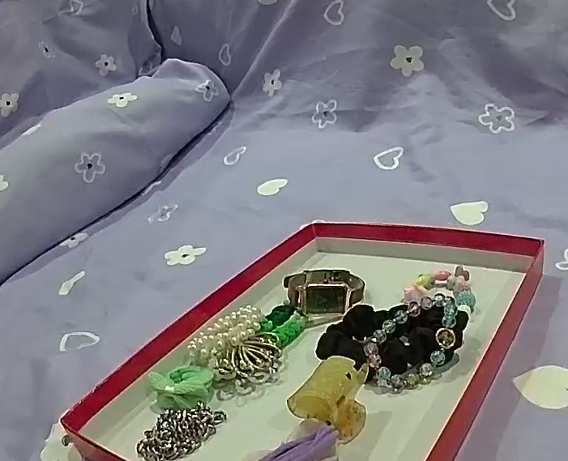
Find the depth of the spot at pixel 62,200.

It's about 0.650 metres away.

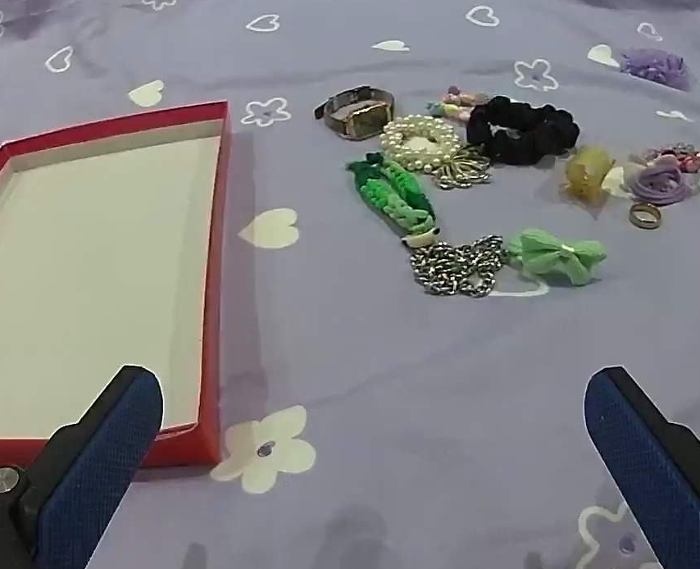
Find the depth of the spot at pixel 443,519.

It's about 0.159 metres away.

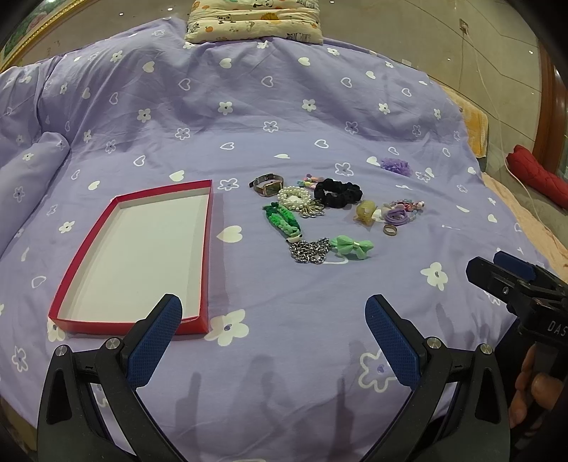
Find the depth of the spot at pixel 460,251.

It's about 0.247 metres away.

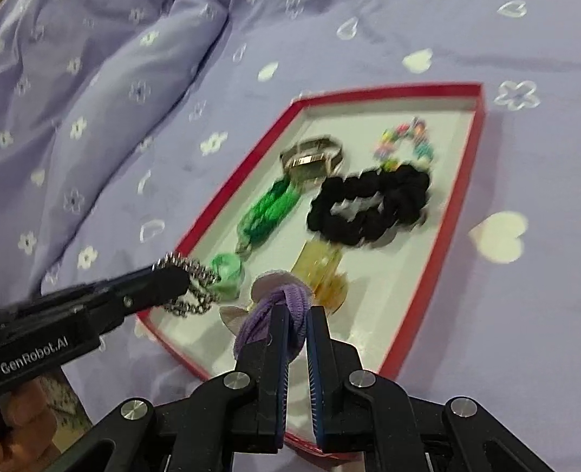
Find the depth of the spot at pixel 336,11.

It's about 0.433 metres away.

